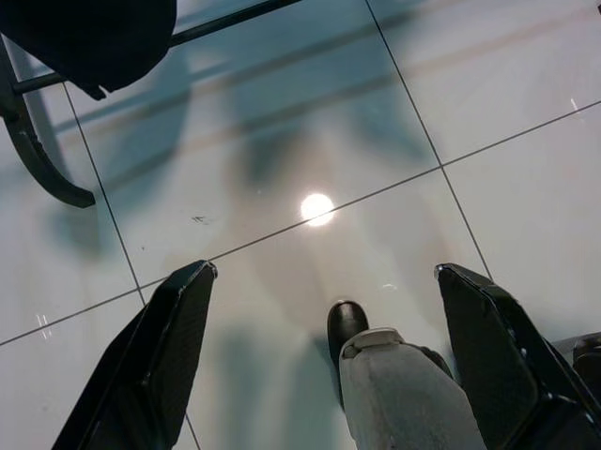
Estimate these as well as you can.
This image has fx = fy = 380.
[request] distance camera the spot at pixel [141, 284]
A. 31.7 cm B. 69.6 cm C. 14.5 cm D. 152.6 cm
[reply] B.
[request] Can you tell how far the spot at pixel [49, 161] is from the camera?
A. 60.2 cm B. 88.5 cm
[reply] A.
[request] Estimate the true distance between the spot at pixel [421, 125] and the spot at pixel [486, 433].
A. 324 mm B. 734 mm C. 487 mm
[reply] B.
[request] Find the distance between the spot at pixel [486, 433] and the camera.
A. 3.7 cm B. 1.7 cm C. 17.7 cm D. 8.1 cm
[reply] D.
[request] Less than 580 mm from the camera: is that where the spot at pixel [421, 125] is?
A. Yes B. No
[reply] B.
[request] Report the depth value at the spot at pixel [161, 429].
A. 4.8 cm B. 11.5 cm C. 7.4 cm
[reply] C.
